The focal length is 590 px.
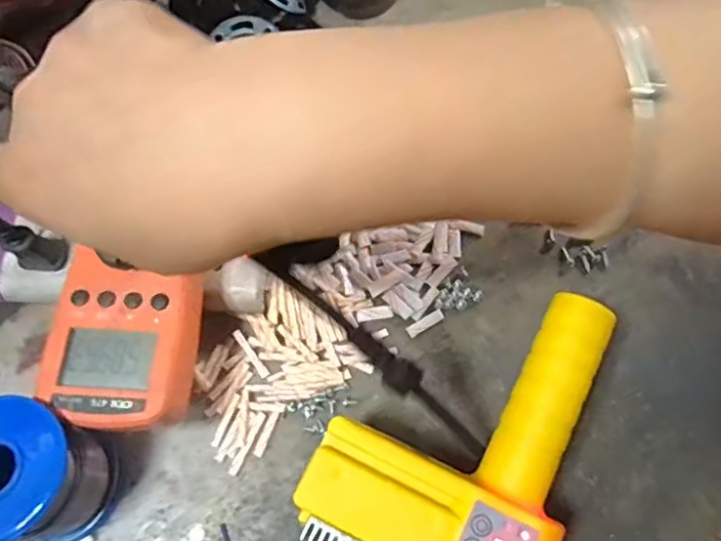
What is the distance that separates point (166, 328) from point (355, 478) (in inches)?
4.66

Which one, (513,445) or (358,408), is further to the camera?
(358,408)

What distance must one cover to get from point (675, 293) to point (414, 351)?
15.8 centimetres

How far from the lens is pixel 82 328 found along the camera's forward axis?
0.30 m

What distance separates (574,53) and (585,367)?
172mm

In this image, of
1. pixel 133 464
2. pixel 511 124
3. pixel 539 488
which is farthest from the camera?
pixel 133 464

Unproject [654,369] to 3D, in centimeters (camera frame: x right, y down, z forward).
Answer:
(16.6, 5.6, 32.9)

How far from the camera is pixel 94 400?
290mm

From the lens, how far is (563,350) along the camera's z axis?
0.914ft

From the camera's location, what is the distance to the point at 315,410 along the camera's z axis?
0.33m

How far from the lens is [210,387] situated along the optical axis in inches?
13.42

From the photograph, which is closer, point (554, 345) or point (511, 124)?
point (511, 124)

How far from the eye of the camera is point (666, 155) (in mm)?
149

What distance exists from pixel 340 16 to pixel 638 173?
1.169ft

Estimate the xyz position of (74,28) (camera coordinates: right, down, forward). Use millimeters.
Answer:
(-86, -73, 183)

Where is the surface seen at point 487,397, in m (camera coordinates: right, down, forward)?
(0.071, 0.071, 0.328)

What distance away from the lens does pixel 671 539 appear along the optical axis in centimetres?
29.7

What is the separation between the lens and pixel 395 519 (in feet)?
0.86

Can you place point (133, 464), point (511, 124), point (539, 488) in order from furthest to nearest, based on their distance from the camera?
point (133, 464), point (539, 488), point (511, 124)

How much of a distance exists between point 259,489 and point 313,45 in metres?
0.25

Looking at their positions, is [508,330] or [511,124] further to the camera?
[508,330]

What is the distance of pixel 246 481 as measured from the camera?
32.3cm

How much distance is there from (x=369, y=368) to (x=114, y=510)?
15.6cm
